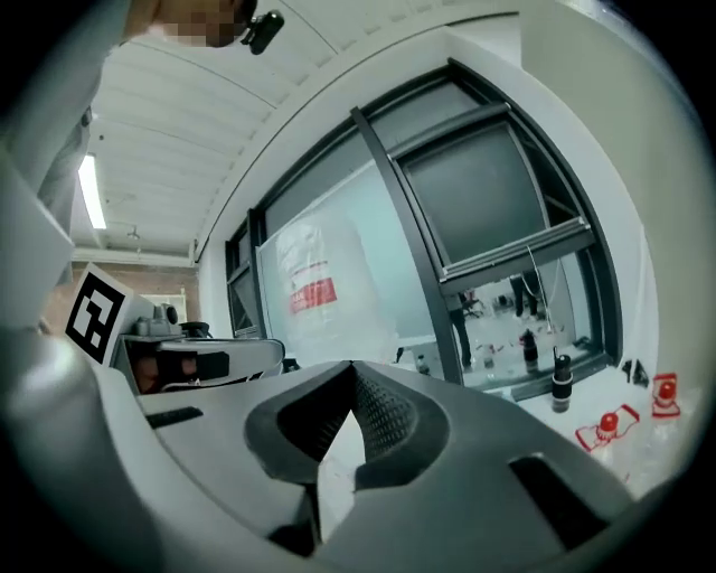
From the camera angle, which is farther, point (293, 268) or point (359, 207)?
point (359, 207)

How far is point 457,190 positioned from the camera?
83.5 centimetres

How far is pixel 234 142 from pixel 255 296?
165.1 centimetres

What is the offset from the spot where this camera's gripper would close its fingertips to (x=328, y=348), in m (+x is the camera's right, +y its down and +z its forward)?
(-0.057, 0.103, 0.267)

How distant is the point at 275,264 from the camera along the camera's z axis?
1.608m

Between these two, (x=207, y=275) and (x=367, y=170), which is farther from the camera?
(x=207, y=275)

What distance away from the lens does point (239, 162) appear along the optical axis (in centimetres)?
138.7

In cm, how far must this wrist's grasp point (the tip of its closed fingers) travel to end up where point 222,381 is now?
9.1

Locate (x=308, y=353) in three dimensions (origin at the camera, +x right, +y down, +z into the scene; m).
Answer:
(-0.120, 0.179, 0.395)

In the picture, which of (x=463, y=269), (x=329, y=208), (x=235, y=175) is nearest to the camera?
(x=463, y=269)

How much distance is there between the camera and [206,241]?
2.214 metres

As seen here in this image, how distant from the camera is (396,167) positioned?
881mm

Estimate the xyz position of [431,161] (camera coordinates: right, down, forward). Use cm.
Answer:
(47.3, -75.5, 87.5)

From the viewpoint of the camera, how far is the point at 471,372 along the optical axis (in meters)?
0.852

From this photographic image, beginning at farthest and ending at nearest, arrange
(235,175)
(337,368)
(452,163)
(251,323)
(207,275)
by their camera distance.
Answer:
(207,275) → (251,323) → (235,175) → (452,163) → (337,368)

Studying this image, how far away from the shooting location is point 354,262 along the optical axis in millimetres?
424

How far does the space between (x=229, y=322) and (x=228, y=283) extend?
580 millimetres

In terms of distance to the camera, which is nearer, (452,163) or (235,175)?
(452,163)

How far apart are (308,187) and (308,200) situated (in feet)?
0.516

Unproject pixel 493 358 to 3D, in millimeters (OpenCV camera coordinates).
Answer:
(834, 466, 797)

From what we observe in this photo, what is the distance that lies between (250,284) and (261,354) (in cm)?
220.5

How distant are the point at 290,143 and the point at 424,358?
210.9cm

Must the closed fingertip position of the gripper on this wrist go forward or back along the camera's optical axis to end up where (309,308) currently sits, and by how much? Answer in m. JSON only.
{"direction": "forward", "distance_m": 0.277}

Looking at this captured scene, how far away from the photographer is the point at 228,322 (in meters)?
2.065

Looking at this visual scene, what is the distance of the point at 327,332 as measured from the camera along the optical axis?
37.2cm

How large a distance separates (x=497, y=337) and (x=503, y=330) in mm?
55

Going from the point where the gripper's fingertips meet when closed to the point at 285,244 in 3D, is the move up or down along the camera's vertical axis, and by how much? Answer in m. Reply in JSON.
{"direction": "up", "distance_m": 0.153}
